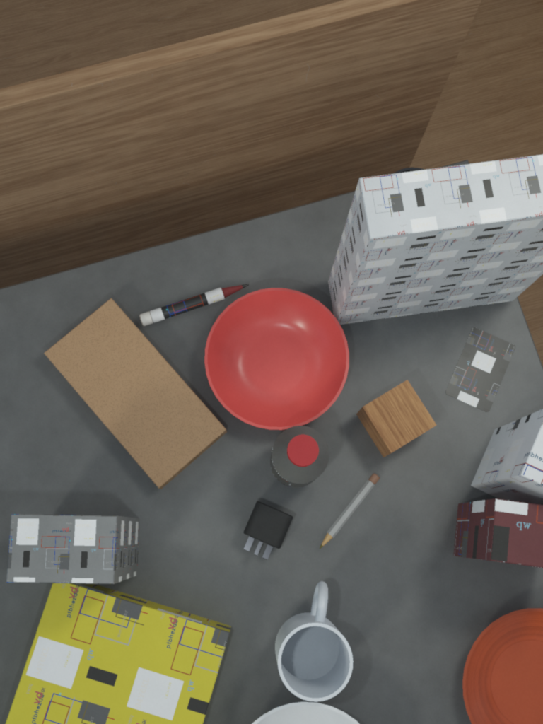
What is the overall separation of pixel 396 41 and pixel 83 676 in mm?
736

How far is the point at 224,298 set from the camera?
999 mm

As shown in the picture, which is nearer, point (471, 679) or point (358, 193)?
point (358, 193)

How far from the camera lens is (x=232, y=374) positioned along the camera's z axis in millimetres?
982

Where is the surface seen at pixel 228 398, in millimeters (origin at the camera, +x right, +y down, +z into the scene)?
(-47, 40, 960)

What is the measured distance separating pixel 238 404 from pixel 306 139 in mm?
375

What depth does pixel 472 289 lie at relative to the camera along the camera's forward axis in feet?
3.050

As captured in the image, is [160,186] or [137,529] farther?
[160,186]

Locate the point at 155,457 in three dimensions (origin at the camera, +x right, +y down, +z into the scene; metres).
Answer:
(-0.125, 0.104, 0.945)

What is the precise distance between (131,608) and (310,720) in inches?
8.77

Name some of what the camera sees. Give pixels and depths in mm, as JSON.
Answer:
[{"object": "box", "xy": [500, 532], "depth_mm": 812}]

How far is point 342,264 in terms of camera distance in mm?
879

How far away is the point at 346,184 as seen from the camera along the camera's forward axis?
1317 mm

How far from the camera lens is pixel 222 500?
96.4 cm

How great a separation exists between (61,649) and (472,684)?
426 millimetres

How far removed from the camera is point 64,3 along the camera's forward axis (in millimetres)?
1752

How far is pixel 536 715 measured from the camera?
3.031ft

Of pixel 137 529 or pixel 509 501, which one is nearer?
pixel 509 501
